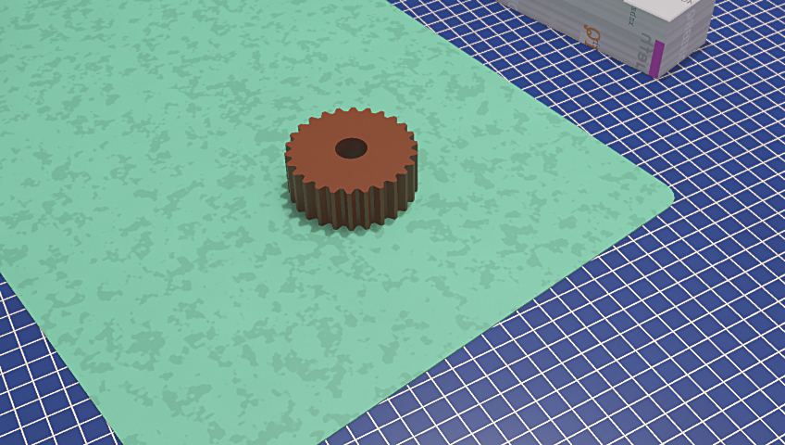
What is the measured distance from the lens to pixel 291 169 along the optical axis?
443 millimetres

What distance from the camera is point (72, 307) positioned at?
0.414 m

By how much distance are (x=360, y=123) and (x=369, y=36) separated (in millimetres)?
109

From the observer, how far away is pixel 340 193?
0.432 m

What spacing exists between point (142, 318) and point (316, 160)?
103mm

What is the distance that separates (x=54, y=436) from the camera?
36.9 centimetres

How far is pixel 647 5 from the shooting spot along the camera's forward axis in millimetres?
507

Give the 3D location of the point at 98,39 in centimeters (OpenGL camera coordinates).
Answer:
(-16.6, 10.3, -55.6)

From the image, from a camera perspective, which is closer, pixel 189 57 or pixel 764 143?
pixel 764 143

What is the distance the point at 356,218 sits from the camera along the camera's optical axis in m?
0.443

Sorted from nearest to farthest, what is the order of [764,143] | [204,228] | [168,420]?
[168,420] → [204,228] → [764,143]

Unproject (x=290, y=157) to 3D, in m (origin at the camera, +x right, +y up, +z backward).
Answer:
(-0.046, 0.030, -0.446)

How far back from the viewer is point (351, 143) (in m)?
0.457

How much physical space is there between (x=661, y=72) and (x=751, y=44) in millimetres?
64

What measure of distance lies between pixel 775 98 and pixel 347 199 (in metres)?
0.238

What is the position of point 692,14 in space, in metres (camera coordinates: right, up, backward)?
(0.157, 0.108, -0.514)

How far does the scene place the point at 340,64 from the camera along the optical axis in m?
0.536

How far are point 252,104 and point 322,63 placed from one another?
50 millimetres

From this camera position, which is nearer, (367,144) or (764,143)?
(367,144)

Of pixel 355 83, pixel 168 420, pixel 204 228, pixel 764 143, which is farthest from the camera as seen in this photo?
pixel 355 83

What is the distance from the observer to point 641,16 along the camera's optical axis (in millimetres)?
508

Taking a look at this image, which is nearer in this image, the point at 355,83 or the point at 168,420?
the point at 168,420

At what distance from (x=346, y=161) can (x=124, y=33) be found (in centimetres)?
19.3
